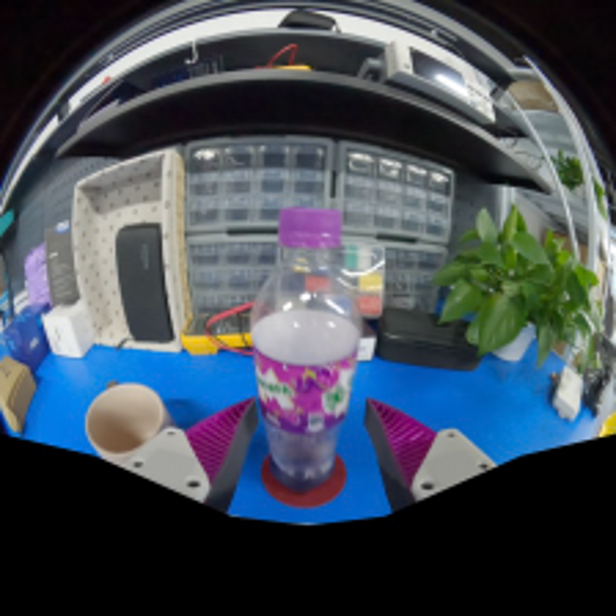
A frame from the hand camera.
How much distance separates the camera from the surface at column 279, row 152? 362 millimetres
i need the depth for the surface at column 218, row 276 440 millimetres
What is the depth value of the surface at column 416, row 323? 392 millimetres
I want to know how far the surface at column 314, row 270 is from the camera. 103 millimetres
